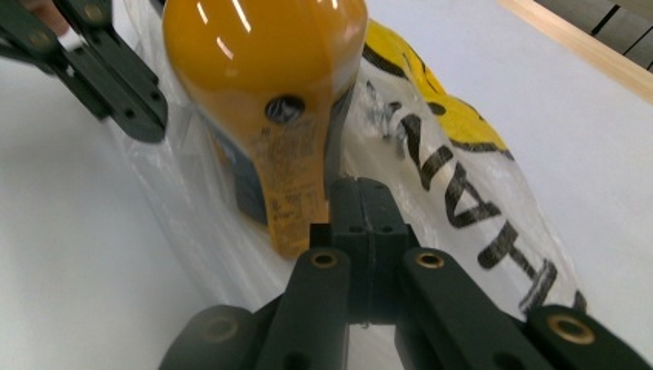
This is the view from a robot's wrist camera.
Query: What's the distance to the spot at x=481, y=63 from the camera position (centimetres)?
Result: roughly 27.4 centimetres
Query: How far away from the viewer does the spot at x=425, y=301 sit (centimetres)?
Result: roughly 6.0 centimetres
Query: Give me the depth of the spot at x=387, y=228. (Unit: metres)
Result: roughly 0.083 metres
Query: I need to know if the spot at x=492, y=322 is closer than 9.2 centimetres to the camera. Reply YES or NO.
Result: YES
